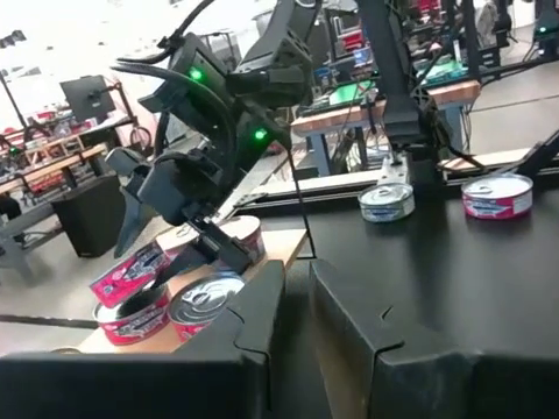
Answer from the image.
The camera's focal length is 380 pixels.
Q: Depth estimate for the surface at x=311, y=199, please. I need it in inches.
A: 29.3 inches
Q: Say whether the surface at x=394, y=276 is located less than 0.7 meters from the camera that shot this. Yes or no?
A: yes
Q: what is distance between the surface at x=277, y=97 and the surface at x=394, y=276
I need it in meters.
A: 0.253 meters
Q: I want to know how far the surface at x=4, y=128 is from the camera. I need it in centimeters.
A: 384.7 centimeters
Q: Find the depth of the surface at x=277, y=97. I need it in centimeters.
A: 38.8 centimeters
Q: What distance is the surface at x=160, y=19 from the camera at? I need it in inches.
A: 191.7 inches
